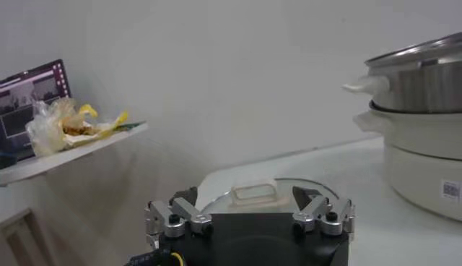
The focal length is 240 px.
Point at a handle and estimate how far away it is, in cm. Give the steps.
Position in the image: (371, 84)
Edge pixels: (342, 85), (389, 85)
Apparent size = 389 - 342 = 47 px
Real size ≈ 7.0 cm
Distance from the camera = focal length × real size / apparent size = 240 × 7.0 / 47 = 35.7 cm
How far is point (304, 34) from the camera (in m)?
0.63
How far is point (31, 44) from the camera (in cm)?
83.1
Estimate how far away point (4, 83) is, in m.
0.80
